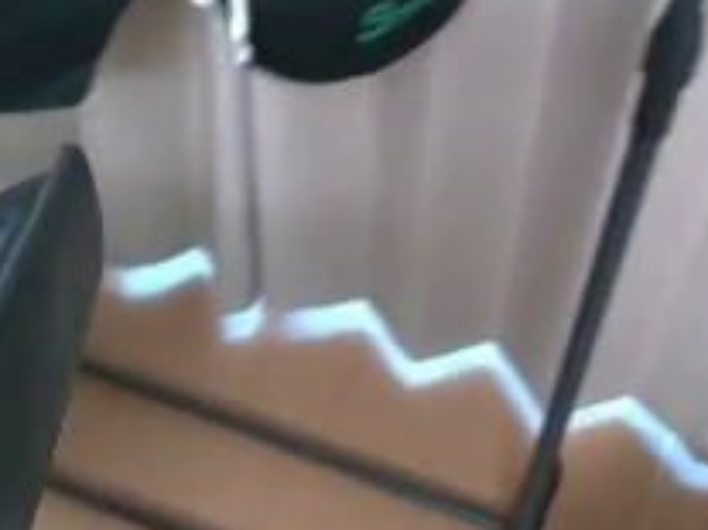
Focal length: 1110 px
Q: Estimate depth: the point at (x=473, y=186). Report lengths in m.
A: About 1.25 m.
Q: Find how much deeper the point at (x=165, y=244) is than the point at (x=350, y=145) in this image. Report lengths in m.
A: Roughly 0.26 m.
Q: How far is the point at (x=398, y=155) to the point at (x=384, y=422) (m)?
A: The distance is about 0.39 m.
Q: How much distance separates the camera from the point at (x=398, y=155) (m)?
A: The point at (x=398, y=155) sits about 1.27 m away.
